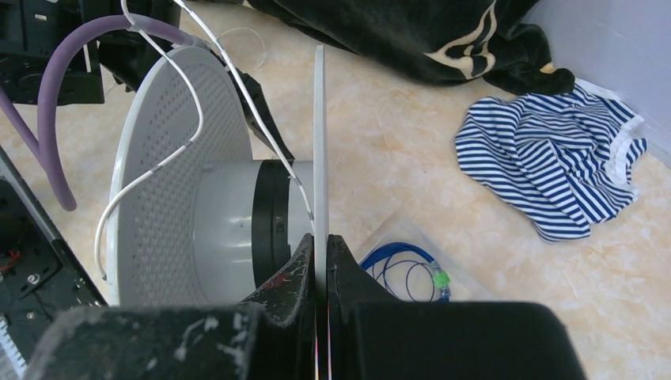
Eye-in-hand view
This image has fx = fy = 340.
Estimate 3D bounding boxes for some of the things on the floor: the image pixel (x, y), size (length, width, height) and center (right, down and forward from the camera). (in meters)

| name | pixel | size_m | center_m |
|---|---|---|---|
| striped shirt | [565, 161] | [0.248, 0.229, 0.053] | [0.311, -0.071, 0.476] |

